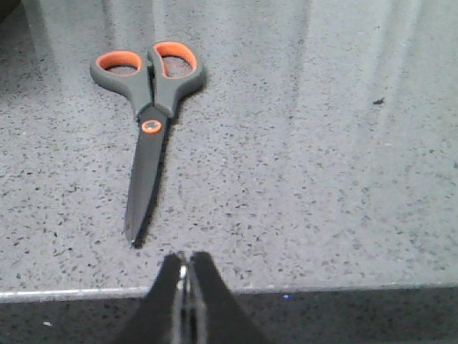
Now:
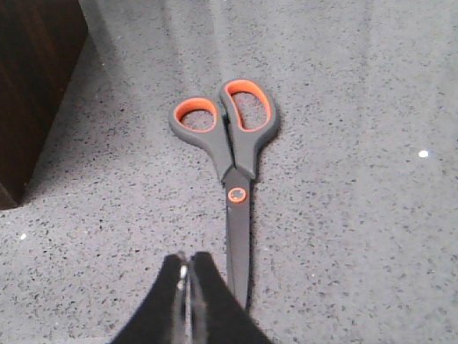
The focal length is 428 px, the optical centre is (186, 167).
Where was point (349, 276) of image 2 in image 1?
[258, 201]
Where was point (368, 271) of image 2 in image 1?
[279, 197]
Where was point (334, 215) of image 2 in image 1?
[249, 152]
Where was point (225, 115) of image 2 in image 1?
[151, 66]
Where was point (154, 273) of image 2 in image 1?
[45, 193]
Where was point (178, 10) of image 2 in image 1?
out of view
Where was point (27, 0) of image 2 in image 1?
out of view
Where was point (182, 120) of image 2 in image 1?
[104, 68]
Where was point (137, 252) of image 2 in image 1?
[29, 174]
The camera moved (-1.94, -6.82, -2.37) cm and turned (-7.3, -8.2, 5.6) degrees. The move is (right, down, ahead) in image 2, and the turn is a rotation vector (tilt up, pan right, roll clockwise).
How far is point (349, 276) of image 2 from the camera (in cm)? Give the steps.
Same point in image 1: (258, 201)
Lens distortion: small
Corrected for the turn = (258, 201) rotated by (7.3, 8.2, -5.6) degrees = (323, 136)
Disparity in y = 136 - 276 = -140 px
Pixels from centre = 136 - 167 = -31 px
Depth = (focal length * move down - pixels from centre * move ahead) / disparity = (428 * (-6.82) - (-31) * (-2.37)) / (-140) = (-2918.96 - 73.47) / (-140) = -2992.43 / (-140) = 21.4 cm
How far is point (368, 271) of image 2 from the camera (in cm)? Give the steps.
Same point in image 1: (279, 197)
Lens distortion: small
Corrected for the turn = (279, 197) rotated by (7.3, 8.2, -5.6) degrees = (346, 130)
Disparity in y = 130 - 271 = -141 px
Pixels from centre = 130 - 167 = -37 px
Depth = (focal length * move down - pixels from centre * move ahead) / disparity = (428 * (-6.82) - (-37) * (-2.37)) / (-141) = (-2918.96 - 87.69) / (-141) = -3006.65 / (-141) = 21.3 cm
